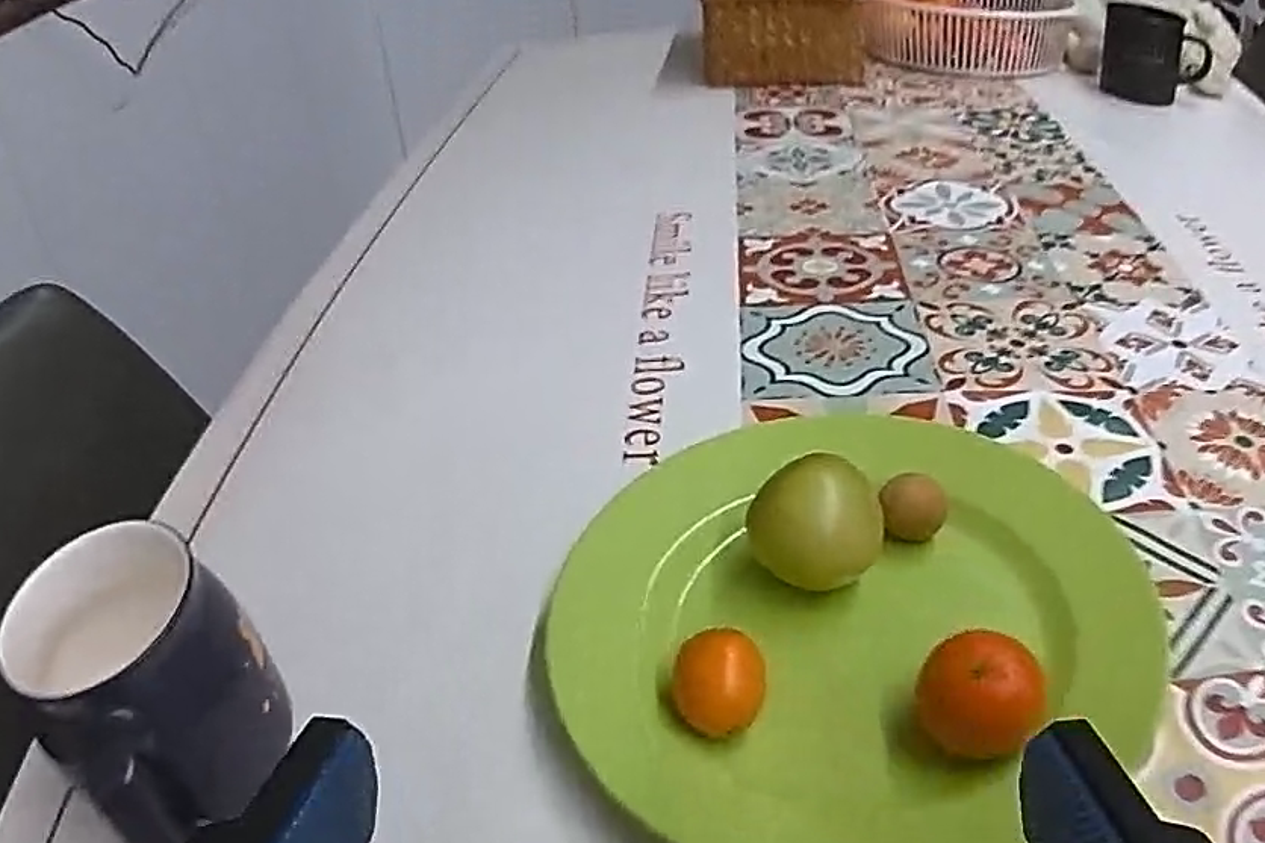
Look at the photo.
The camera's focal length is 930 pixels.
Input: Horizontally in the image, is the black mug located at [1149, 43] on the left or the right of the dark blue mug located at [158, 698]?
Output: Right
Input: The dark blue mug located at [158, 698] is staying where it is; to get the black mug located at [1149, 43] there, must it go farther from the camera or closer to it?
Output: Closer
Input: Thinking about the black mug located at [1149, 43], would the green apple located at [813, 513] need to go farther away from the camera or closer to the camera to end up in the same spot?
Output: Farther
